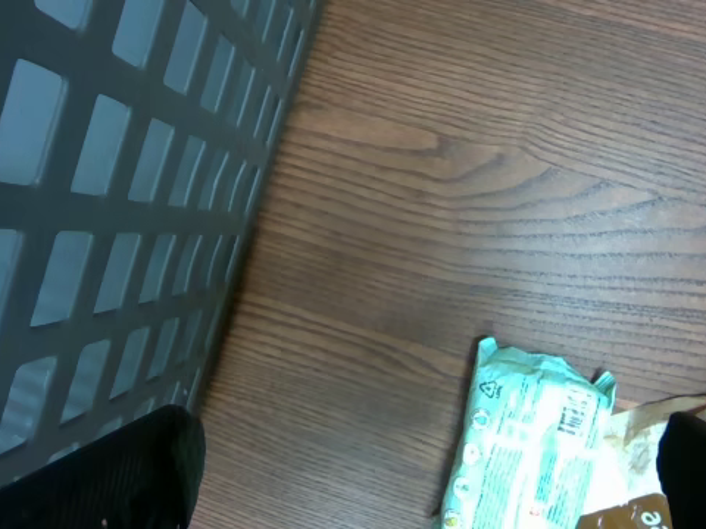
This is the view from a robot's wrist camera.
Q: The gripper must shift which way to line up with the teal packet at (537, 412), left or right?
A: right
Q: How far must the arm move sideways so the gripper is aligned with the grey basket at (122, 96)? [cm]
A: 8 cm to the left
Q: Along the gripper's pointing direction, would the teal packet at (537, 412) lie beyond a 5 cm advance? Yes or no?
A: yes
